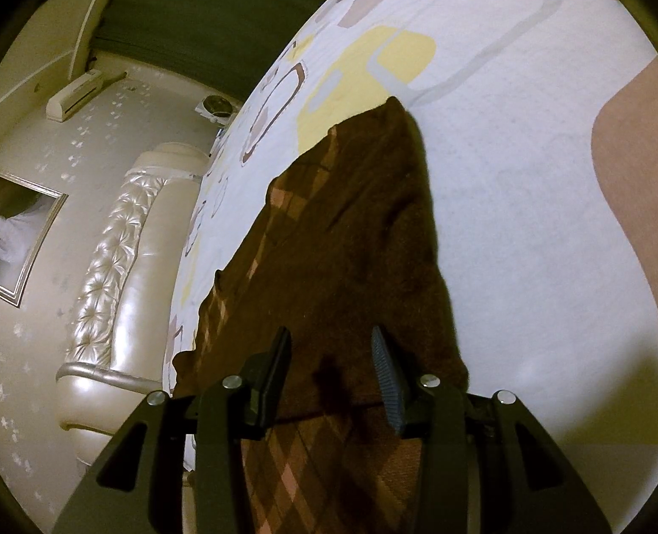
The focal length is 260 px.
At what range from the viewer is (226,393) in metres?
0.07

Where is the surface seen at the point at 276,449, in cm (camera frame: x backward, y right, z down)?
(-13.9, -3.5, 12.1)

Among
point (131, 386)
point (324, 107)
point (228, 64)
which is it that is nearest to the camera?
point (324, 107)

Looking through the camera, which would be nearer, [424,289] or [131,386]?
[424,289]

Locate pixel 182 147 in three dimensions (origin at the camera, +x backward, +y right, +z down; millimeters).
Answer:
(-1483, -1028, -842)

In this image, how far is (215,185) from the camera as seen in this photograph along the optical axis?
82.6 centimetres

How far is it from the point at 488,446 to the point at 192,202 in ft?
5.06

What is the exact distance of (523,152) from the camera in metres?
0.07

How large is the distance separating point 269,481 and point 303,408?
79 millimetres

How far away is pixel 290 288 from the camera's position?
17.1 centimetres

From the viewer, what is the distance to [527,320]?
0.205 feet

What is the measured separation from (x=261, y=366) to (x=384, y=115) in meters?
0.15

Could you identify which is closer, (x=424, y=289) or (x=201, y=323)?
(x=424, y=289)

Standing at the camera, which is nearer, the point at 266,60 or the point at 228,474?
the point at 228,474

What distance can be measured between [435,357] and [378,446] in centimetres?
4.4

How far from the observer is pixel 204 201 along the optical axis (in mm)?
967

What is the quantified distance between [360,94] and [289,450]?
274 millimetres

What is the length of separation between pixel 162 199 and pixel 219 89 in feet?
5.61

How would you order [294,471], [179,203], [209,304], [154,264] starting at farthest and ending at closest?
1. [179,203]
2. [154,264]
3. [209,304]
4. [294,471]

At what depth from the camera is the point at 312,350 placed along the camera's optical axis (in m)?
0.13

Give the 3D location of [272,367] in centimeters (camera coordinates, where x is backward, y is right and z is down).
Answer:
(-8.5, -2.0, 3.5)

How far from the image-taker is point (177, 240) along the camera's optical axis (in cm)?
115.1

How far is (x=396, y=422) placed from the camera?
6.3cm
